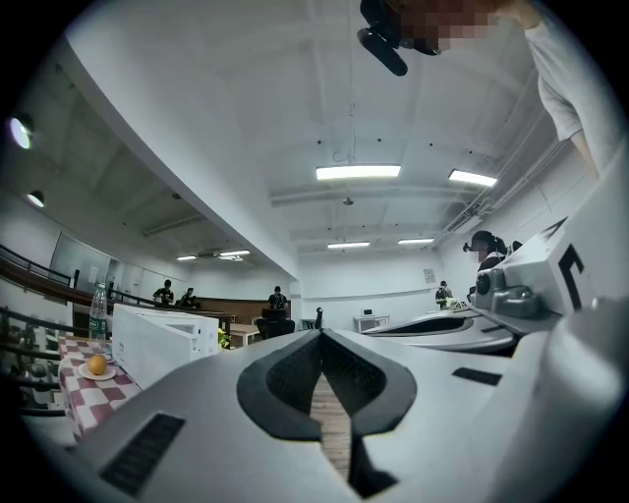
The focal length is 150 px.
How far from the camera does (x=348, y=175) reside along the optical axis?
1.91 meters

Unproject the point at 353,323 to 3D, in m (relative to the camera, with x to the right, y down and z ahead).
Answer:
(1.313, 2.416, 4.915)

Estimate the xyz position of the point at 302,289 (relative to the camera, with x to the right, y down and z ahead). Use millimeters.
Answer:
(-515, 1241, 5362)

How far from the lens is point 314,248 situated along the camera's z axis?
17.850 feet

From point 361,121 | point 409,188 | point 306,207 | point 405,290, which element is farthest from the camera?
point 405,290

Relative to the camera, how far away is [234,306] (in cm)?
527.5

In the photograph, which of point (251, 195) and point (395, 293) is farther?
point (395, 293)

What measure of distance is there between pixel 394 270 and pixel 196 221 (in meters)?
6.83

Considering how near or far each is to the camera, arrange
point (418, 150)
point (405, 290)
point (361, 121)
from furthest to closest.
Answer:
1. point (405, 290)
2. point (418, 150)
3. point (361, 121)

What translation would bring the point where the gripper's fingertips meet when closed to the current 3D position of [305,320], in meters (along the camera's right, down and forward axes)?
(-0.377, 2.125, 4.607)

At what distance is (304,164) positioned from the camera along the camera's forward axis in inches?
102.43

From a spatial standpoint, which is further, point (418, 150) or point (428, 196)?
point (428, 196)

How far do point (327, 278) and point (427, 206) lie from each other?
3967 mm

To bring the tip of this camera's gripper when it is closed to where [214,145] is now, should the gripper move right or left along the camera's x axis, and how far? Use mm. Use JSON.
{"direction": "left", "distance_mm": 1300}

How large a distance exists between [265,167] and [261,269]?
3.98m

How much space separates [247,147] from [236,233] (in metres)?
1.57

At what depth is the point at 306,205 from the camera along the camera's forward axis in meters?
3.62

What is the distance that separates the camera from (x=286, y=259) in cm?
423.1

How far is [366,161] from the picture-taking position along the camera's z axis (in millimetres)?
2522

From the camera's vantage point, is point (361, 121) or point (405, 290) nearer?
point (361, 121)

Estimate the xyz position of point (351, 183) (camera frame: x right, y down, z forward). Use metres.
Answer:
(0.761, -1.575, 2.987)

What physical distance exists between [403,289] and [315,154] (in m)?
5.23

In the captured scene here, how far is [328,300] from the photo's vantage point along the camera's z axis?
5.22m

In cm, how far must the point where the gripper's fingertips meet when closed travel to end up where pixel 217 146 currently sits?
239.1

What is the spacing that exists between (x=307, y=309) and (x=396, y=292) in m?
3.36

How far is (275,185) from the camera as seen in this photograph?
3041mm

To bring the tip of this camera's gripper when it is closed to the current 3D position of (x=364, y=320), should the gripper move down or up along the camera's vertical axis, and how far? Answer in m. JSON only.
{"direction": "down", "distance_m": 1.951}
